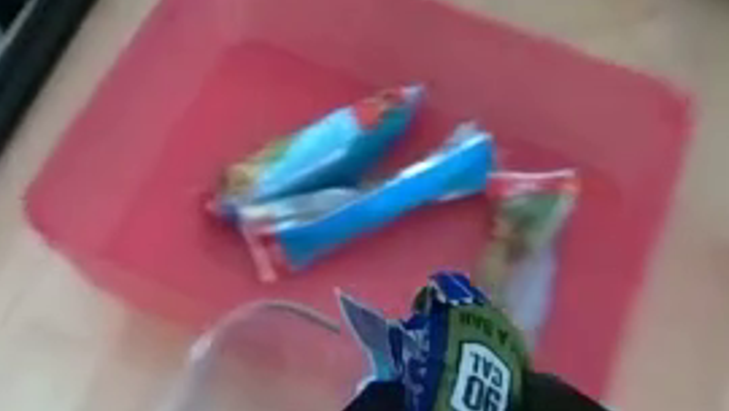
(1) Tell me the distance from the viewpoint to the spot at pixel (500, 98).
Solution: The spot at pixel (500, 98) sits about 454mm away.
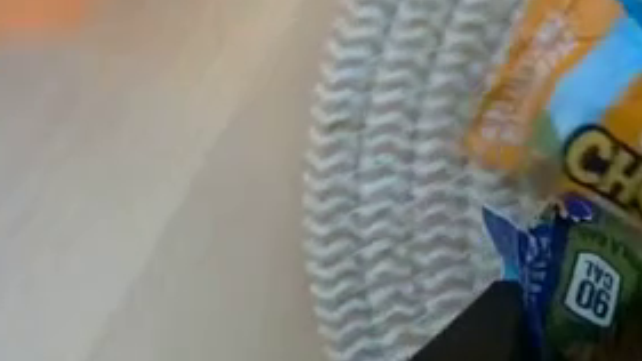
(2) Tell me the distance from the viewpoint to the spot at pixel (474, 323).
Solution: The spot at pixel (474, 323) sits about 84mm away.
